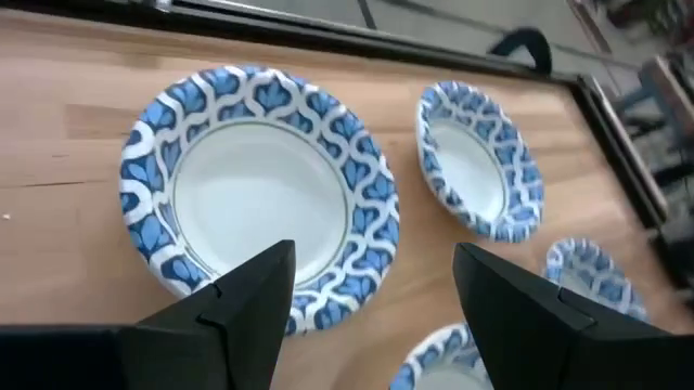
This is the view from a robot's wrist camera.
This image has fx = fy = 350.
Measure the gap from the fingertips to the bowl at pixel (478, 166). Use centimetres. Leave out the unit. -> 34.3
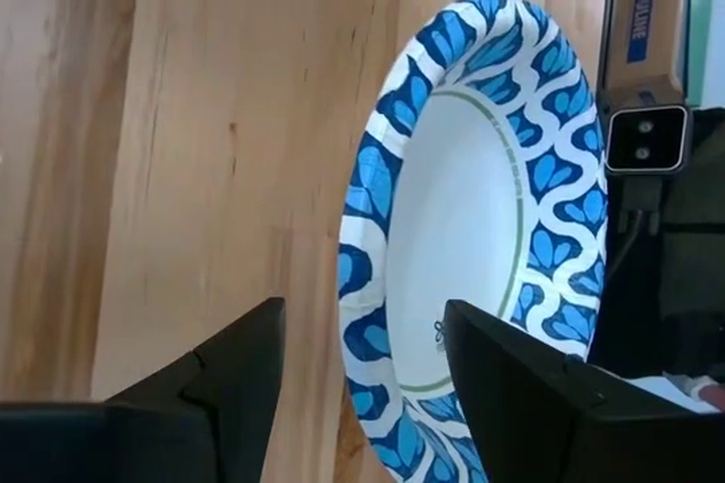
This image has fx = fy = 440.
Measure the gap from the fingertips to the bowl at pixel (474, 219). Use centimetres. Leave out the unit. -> 12.6
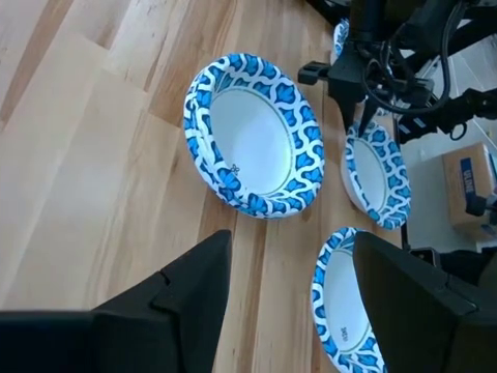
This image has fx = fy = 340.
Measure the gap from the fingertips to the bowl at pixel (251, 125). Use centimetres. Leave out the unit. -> 32.9
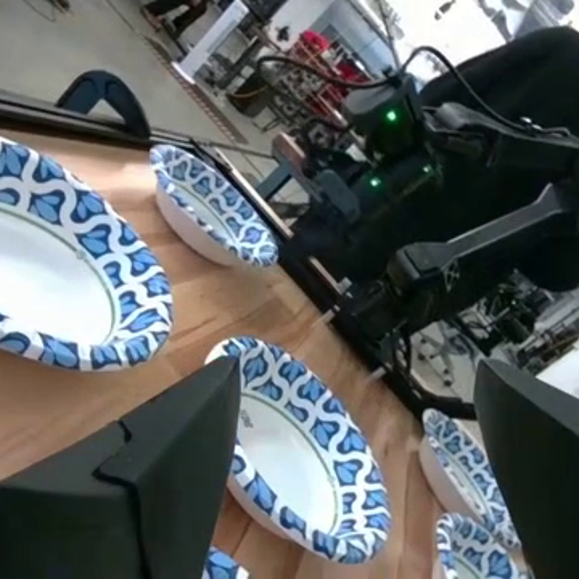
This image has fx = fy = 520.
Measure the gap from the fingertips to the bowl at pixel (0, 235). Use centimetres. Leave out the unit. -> 31.9
